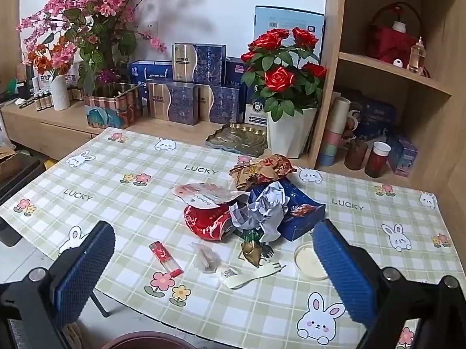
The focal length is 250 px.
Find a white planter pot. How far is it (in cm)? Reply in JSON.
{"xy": [289, 134], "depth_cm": 76.1}
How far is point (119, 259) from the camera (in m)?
0.417
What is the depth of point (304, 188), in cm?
63.8
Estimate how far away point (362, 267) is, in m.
0.072
